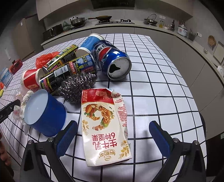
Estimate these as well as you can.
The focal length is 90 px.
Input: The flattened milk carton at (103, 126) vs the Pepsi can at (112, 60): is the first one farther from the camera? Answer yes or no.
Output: No
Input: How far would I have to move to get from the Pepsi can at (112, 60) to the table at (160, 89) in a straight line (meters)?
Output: Roughly 0.12 m
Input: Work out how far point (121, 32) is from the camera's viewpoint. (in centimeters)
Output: Roughly 120 cm
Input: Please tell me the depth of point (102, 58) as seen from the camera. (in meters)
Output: Roughly 0.15 m
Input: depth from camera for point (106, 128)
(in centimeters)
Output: Roughly 10 cm
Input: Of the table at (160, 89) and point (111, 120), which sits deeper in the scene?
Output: The table at (160, 89)
